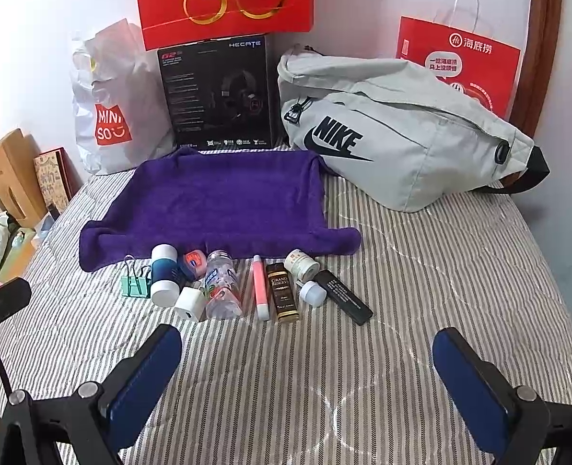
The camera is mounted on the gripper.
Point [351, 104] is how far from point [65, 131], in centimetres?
about 83.0 cm
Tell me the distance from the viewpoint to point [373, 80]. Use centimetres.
about 40.4 cm
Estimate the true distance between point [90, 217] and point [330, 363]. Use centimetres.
about 49.1 cm
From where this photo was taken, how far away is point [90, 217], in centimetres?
about 47.4 cm
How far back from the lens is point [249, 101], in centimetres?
about 51.3 cm
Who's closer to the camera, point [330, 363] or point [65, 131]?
point [330, 363]
